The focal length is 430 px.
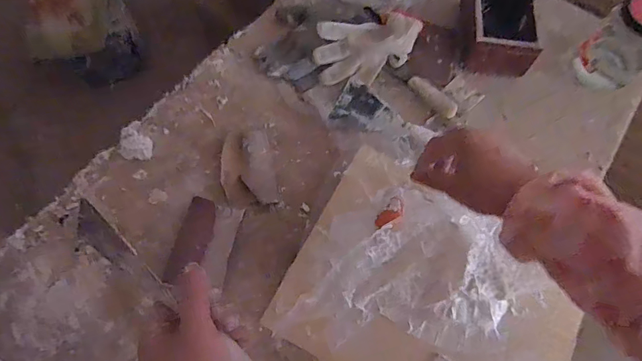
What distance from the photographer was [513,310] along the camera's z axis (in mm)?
528

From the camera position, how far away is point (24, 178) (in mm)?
1295

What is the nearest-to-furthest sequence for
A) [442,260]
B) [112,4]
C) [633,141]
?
1. [442,260]
2. [633,141]
3. [112,4]

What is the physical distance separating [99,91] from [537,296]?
1.48m

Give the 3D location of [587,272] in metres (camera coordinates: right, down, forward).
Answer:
(0.212, 0.073, 0.342)

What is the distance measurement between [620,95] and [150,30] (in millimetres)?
1617

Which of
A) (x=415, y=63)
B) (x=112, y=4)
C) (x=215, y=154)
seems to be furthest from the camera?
(x=112, y=4)

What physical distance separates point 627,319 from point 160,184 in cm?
53.6

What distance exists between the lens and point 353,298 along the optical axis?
0.52 metres

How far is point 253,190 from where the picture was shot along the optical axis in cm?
58.7

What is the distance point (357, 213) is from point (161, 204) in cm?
26.2

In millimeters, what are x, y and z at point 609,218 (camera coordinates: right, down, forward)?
(225, 30, 335)

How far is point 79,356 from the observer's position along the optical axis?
0.50 meters

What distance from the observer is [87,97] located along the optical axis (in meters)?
1.48

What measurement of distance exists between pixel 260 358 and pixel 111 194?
29.2 centimetres

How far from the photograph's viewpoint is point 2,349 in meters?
0.49

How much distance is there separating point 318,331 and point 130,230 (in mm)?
272

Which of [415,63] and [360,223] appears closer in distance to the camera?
[360,223]

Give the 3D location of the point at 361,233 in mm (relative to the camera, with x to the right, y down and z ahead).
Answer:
(51, 66, 538)

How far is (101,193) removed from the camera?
0.58m

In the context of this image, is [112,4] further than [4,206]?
Yes

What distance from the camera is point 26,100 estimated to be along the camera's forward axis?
137.2 cm

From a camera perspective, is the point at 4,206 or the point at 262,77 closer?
the point at 262,77
